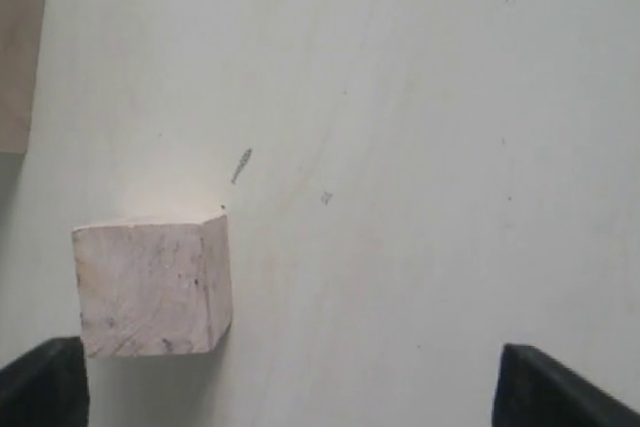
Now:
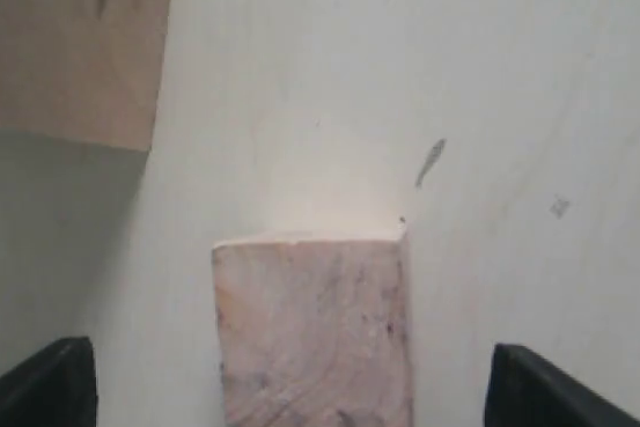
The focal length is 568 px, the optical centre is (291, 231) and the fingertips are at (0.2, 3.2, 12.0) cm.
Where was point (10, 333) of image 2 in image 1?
out of view
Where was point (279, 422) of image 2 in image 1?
[123, 350]
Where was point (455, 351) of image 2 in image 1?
[259, 299]
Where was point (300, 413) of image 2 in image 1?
[137, 343]
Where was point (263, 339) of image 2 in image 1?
[110, 294]
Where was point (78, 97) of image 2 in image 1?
out of view
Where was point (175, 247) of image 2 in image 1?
[46, 230]
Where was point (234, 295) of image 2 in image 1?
[89, 264]
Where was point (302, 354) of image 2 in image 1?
[138, 302]
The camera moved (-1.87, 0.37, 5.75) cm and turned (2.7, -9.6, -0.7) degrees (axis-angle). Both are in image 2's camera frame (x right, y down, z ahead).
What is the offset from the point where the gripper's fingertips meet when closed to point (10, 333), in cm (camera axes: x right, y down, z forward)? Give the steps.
Match in image 1: out of view, so can't triangulate
Depth ≈ 17.7 cm
Right of the camera ≈ -8.6 cm
Down from the camera ≈ 3.2 cm
From the fingertips = (right, down, depth) - fingertips = (-8.6, 3.2, 17.7) - (0.2, 3.2, 12.0) = (-8.8, 0.0, 5.7) cm
Would the fingertips close on that exact spot? no
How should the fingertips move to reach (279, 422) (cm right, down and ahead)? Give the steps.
Match in image 1: (123, 350)
Lens distortion: small
Corrected for the turn = (123, 350) rotated by (-2.7, 9.6, 0.7) degrees = (220, 372)
Disparity in x = 220 - 279 = -59 px
Pixels from centre = 220 - 291 = -71 px
Depth = (focal length × move right - pixels from centre × move ahead) / disparity = (568 × (-1.87) - (-71) × 5.75) / (-59) = (-1062.16 - (-408.25)) / (-59) = -653.91 / (-59) = 11.1 cm
Right of the camera = (x - centre x) × depth / focal length = (279 - 291) × 11.1 / 568 = -0.2 cm
Down from the camera = (y - centre y) × depth / focal length = (422 - 231) × 11.1 / 568 = 3.7 cm
From the fingertips = (right, down, depth) - fingertips = (-0.2, 3.7, 11.1) - (0.2, 3.2, 12.0) = (-0.4, 0.5, -0.9) cm
Would the fingertips close on that exact spot? yes
